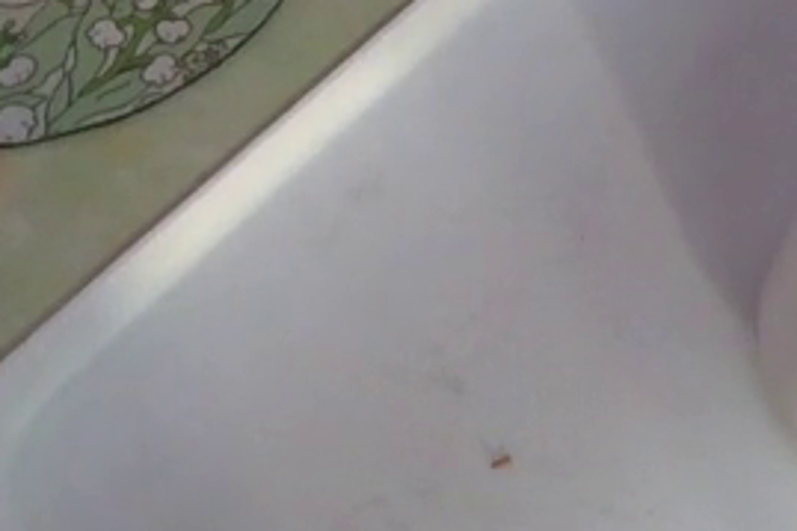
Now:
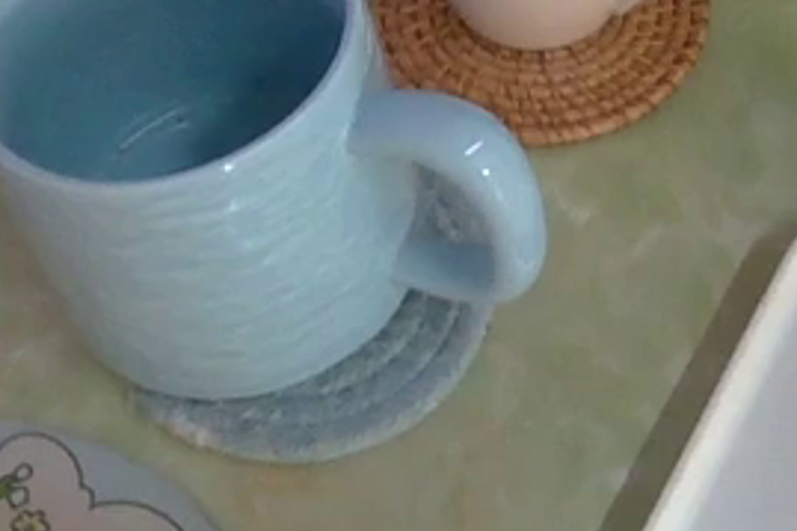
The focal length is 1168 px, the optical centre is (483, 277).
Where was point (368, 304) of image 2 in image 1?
out of view
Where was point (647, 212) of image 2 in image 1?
out of view
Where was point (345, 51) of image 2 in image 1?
out of view
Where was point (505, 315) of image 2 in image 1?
out of view
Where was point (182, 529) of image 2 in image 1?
out of view
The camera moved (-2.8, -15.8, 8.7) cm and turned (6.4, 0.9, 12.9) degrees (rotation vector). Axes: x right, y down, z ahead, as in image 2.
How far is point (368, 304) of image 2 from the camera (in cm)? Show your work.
In image 1: out of view, so can't triangulate
Depth ≈ 29.2 cm
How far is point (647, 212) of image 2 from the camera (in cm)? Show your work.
In image 1: out of view, so can't triangulate
Depth ≈ 33.3 cm
